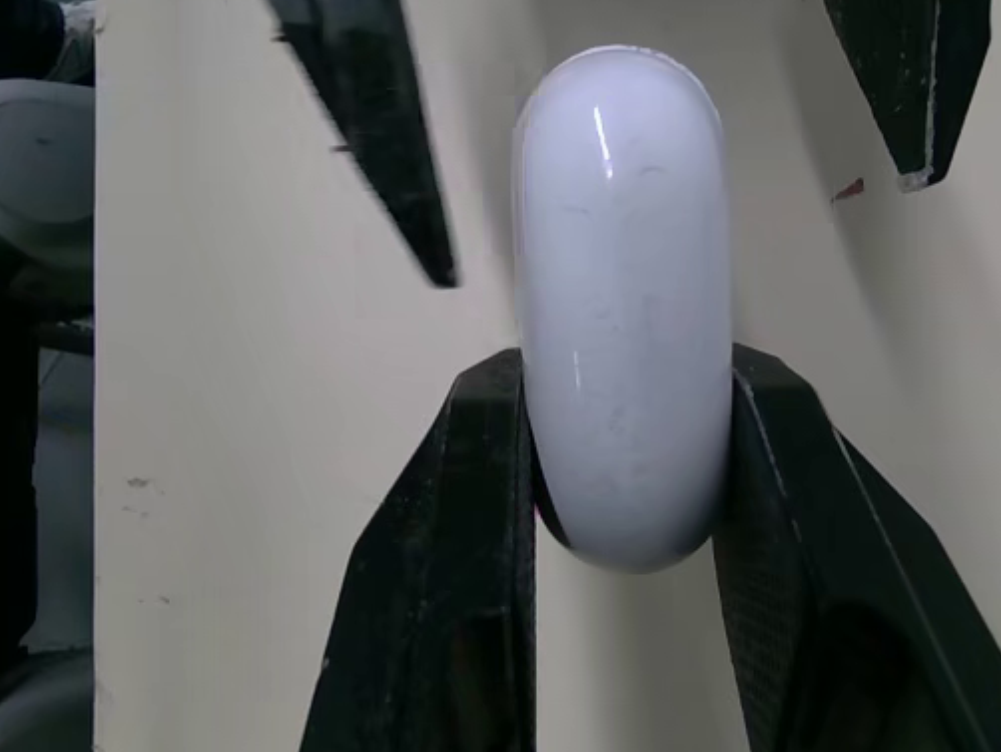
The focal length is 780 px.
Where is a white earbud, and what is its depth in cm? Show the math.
Pixel: (623, 312)
Endpoints: (617, 46), (630, 569)
Apparent size = sqrt((630 - 617)^2 + (569 - 46)^2) = 523 px
Physical size: about 4.9 cm
Distance = focal length * physical size / apparent size = 780 * 4.9 / 523 = 7.3 cm
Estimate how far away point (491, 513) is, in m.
0.064
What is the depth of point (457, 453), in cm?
7.0
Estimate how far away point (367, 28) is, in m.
0.081
